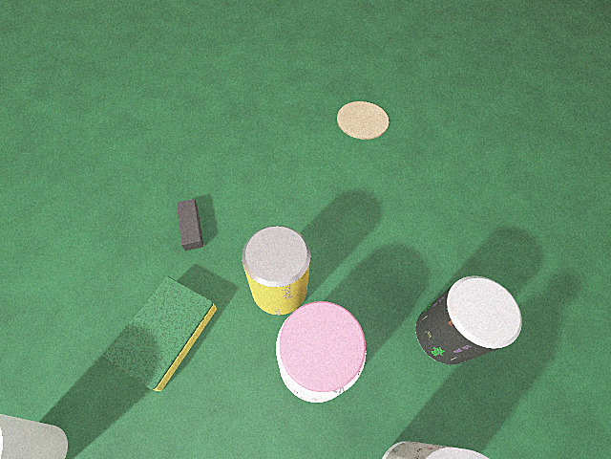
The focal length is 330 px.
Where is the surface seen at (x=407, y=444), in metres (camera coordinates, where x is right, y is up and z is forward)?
(0.103, -0.217, 0.339)

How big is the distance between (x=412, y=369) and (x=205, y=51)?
0.719 meters

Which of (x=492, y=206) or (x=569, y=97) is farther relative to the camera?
(x=569, y=97)

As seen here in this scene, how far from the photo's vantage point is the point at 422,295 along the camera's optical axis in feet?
1.497

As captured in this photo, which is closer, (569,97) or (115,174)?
(115,174)

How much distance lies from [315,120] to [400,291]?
346mm

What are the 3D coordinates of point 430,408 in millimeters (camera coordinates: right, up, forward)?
(144, -207, 387)

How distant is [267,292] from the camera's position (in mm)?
360

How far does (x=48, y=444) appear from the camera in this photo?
1.066 ft

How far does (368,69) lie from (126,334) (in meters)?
0.649

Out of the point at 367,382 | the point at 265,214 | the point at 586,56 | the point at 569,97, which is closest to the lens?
the point at 367,382

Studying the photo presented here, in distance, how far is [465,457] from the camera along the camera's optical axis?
240mm

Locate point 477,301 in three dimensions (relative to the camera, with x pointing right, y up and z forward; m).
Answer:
(0.174, -0.073, 0.339)

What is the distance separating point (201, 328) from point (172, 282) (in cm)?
6.9

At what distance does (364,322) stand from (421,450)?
0.165m

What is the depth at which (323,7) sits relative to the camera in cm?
82.0

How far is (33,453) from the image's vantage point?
30.2 centimetres

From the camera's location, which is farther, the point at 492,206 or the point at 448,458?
the point at 492,206

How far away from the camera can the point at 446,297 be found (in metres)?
0.347

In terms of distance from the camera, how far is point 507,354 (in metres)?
0.420

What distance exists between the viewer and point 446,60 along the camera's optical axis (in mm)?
726

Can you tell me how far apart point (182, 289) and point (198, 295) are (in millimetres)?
22

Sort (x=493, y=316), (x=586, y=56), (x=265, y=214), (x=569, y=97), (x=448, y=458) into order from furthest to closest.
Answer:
(x=586, y=56) > (x=569, y=97) > (x=265, y=214) > (x=493, y=316) > (x=448, y=458)
